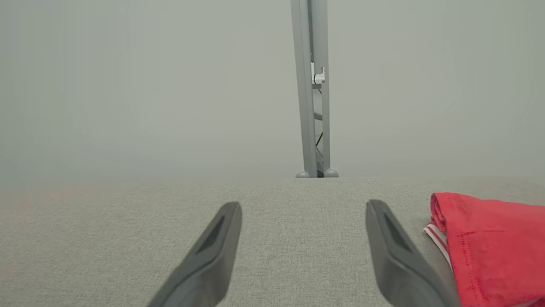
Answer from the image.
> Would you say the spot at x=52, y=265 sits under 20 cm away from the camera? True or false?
False.
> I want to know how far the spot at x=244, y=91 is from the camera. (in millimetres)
Somewhere near 778 mm.
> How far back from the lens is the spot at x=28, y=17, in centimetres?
77.6 cm or so.
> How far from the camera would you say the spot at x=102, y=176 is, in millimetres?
Depth: 917 mm.
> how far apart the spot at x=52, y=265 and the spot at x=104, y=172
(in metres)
approx 0.584 m
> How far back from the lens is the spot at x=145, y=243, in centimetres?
Approximately 38.7 cm.
